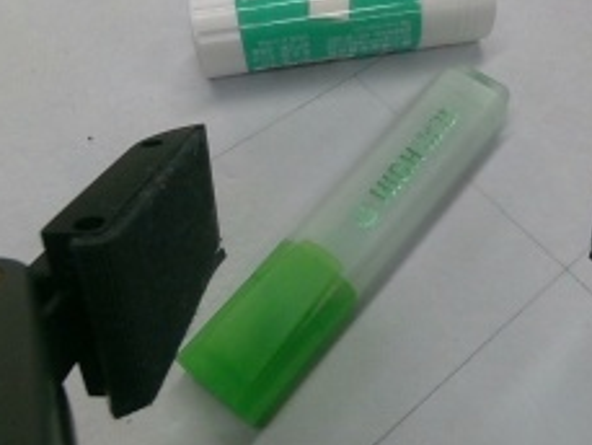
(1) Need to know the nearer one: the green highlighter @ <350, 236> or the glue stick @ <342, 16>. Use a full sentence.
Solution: Of the green highlighter @ <350, 236> and the glue stick @ <342, 16>, the lower depth value goes to the green highlighter.
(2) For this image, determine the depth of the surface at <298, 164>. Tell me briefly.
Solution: The surface at <298, 164> is at a depth of 17.1 cm.
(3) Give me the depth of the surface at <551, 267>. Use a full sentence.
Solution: From the look of it, the surface at <551, 267> is 14.7 cm from the camera.
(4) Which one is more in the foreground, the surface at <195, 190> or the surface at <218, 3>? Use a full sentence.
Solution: Comparing the surface at <195, 190> and the surface at <218, 3>, the smaller distance from the camera belongs to the surface at <195, 190>.
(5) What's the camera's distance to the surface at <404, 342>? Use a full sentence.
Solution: Seen from the camera, the surface at <404, 342> lies at a depth of 14.2 cm.
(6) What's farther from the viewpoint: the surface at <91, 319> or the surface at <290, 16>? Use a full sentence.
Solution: Looking at the surface at <91, 319> and the surface at <290, 16>, the one further back is the surface at <290, 16>.
